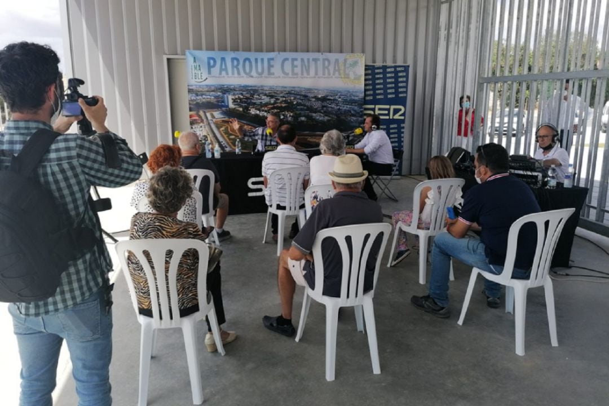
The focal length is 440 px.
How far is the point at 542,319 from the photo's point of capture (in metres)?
3.05

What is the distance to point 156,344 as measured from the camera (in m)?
2.72

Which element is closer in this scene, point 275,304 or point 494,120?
point 275,304

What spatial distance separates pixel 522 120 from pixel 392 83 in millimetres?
2887

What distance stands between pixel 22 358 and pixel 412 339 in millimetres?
2119

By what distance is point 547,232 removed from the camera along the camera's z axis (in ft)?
8.61

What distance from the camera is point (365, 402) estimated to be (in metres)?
2.21

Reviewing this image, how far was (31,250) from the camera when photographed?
125 centimetres

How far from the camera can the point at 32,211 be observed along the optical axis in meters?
1.26

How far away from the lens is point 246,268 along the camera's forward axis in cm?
400

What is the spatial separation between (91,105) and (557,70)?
5.85 meters

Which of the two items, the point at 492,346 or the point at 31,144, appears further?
the point at 492,346

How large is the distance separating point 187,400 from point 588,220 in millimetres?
5008

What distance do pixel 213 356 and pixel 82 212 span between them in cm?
148

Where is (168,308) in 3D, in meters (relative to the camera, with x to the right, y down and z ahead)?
(-0.65, 0.51, 2.14)

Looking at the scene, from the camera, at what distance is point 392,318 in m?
3.09

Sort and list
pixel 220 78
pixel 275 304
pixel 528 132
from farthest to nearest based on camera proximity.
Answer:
1. pixel 220 78
2. pixel 528 132
3. pixel 275 304

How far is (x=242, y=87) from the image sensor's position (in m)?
7.79

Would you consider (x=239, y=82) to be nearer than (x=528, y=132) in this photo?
No

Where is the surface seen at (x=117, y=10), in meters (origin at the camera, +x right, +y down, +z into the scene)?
(-3.00, -3.08, 7.13)

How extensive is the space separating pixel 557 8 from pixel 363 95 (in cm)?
348

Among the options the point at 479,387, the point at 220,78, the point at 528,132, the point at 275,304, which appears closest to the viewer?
the point at 479,387

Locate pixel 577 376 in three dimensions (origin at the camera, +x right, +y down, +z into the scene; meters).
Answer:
(1.48, 0.95, 2.42)
